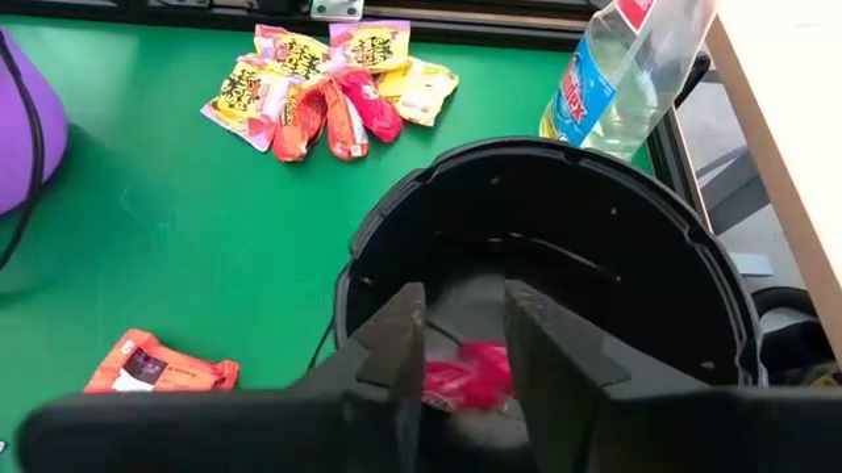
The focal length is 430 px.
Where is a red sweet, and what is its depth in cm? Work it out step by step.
Position in the image: (467, 375)
Endpoints: (469, 342), (469, 413)
Apparent size = 413 - 342 = 71 px
Real size ≈ 4.4 cm
Depth = focal length * real size / apparent size = 430 * 4.4 / 71 = 26.6 cm
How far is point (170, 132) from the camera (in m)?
0.372
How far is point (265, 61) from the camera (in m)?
0.385
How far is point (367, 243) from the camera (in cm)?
19.0
